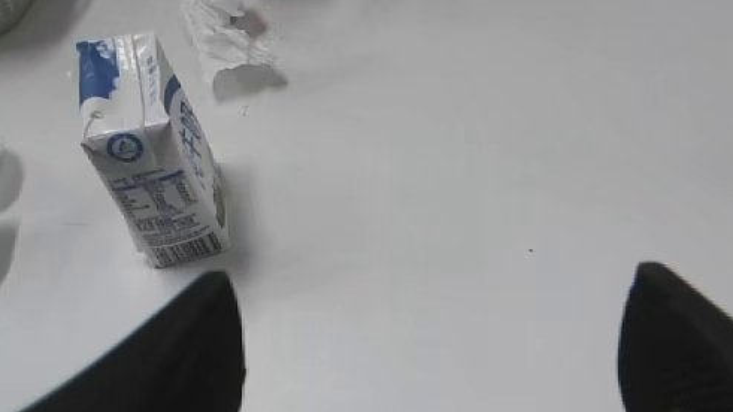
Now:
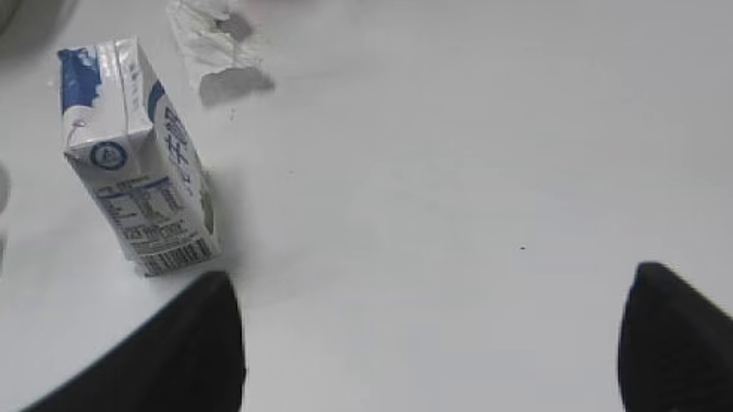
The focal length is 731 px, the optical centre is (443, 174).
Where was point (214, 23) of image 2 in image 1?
[228, 19]
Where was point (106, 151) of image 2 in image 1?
[123, 143]
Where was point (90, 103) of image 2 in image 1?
[107, 95]
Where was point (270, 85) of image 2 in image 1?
[284, 82]
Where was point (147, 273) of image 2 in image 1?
[157, 265]
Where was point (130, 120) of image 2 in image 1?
[147, 112]
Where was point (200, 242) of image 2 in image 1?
[211, 235]
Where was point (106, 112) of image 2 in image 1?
[124, 104]
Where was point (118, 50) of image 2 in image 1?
[136, 43]
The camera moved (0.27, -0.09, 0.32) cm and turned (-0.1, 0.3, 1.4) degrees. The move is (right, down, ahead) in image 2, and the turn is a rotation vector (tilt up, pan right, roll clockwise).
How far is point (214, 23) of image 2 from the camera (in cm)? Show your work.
Match in image 1: (228, 19)
Lens distortion: small
Without the rotation = (228, 19) rotated by (0.1, -0.3, -1.4) degrees = (220, 23)
Parallax in x = 220 - 214 = 6 px, too small to triangulate
Estimated depth ≈ 46.9 cm
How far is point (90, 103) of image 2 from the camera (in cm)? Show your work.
Match in image 1: (107, 95)
Lens distortion: small
Without the rotation = (107, 95) rotated by (0.1, -0.3, -1.4) degrees = (100, 102)
Parallax in x = 100 - 90 = 10 px
Pixels from centre = 100 - 443 = -343 px
Depth = (focal length × move right - pixels from centre × move ahead) / parallax = (731 × 0.27 - (-343) × 0.32) / 10 = (197.37 - (-109.76)) / 10 = 307.13 / 10 = 30.7 cm
